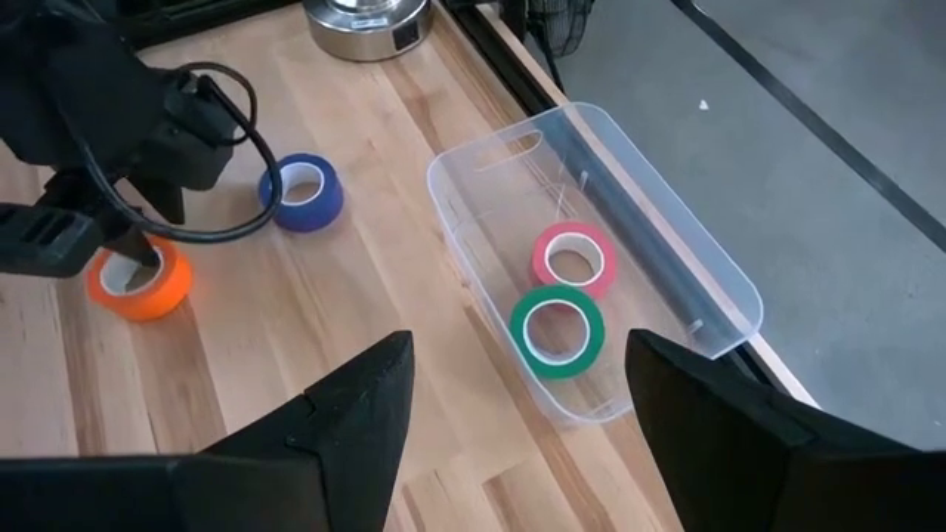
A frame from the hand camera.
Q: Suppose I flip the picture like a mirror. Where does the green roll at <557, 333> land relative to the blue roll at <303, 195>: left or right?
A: left
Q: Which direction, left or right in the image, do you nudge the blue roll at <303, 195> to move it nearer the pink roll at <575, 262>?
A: right
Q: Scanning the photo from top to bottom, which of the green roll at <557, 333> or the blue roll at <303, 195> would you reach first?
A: the blue roll
